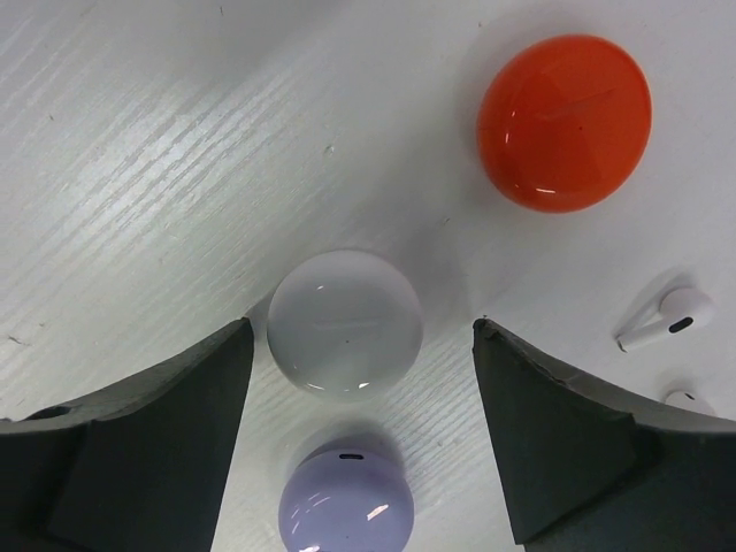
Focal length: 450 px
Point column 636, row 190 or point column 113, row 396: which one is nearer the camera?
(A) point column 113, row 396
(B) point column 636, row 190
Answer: (A)
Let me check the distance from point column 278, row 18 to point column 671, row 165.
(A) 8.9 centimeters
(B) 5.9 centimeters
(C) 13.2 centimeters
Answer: (C)
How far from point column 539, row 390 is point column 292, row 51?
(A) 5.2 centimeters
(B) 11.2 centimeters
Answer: (B)
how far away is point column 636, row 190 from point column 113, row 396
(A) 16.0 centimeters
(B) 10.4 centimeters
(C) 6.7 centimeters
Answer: (A)
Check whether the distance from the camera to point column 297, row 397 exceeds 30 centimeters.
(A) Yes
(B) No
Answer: (B)
